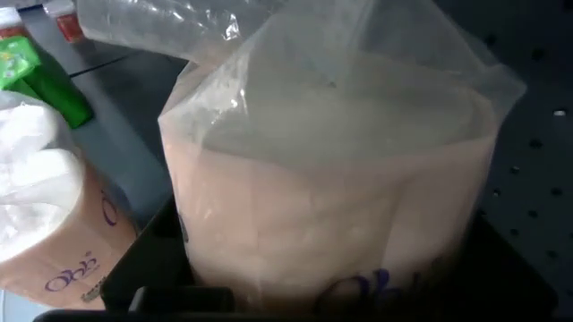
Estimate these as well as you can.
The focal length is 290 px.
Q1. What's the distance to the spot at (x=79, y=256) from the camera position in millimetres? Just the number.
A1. 180

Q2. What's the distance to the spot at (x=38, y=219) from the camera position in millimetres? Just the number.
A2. 158

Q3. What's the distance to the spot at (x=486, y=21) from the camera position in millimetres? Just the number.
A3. 178

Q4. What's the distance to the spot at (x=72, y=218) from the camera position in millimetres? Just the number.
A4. 167

